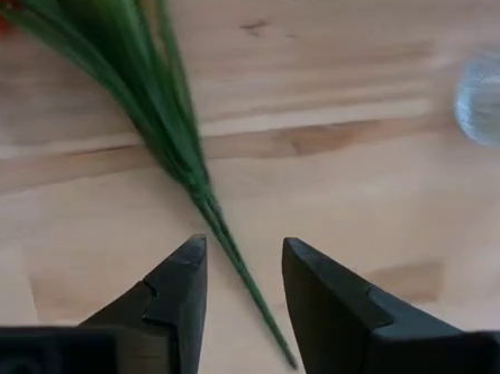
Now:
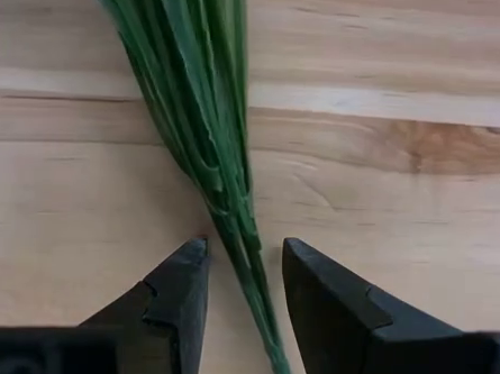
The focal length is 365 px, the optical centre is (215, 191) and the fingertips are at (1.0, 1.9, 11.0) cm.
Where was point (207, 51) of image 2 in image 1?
[175, 114]
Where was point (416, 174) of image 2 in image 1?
[300, 156]
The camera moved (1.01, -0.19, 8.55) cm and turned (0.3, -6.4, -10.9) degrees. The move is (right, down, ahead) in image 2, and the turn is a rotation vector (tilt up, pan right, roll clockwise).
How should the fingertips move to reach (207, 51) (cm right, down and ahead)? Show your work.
Match in image 1: (175, 114)
Lens distortion: small
With the camera's turn undone = (175, 114) rotated by (-0.3, 6.4, 10.9) degrees = (231, 114)
Shift in y = 114 − 51 = 63 px
Pixels from centre = 114 − 191 = -77 px
Depth = (focal length × move down − pixels from centre × move ahead) / shift = (365 × (-0.19) − (-77) × 8.55) / 63 = (-69.35 − (-658.35)) / 63 = 589 / 63 = 9.3 cm
Right of the camera = (x − centre x) × depth / focal length = (207 − 215) × 9.3 / 365 = -0.2 cm
Down from the camera = (y − centre y) × depth / focal length = (51 − 191) × 9.3 / 365 = -3.6 cm
Offset = (right, down, depth) − fingertips = (-0.2, -3.6, 9.3) − (1.0, 1.9, 11.0) = (-1.2, -5.5, -1.7) cm
If I closed now, would that point be between the fingertips? no
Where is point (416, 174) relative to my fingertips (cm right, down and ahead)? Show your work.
Match in image 1: (300, 156)
Lens distortion: small
With the camera's turn undone = (300, 156) rotated by (-0.3, 6.4, 10.9) degrees = (349, 178)
Shift in x = 349 − 416 = -67 px
Pixels from centre = 349 − 215 = 134 px
Depth = (focal length × move right − pixels from centre × move ahead) / shift = (365 × 1.01 − 134 × 8.55) / (-67) = (368.65 − 1145.7) / (-67) = -777.05 / (-67) = 11.6 cm
Right of the camera = (x − centre x) × depth / focal length = (416 − 215) × 11.6 / 365 = 6.4 cm
Down from the camera = (y − centre y) × depth / focal length = (174 − 191) × 11.6 / 365 = -0.5 cm
Offset = (right, down, depth) − fingertips = (6.4, -0.5, 11.6) − (1.0, 1.9, 11.0) = (5.4, -2.4, 0.6) cm
If I closed now, would that point be between the fingertips? no
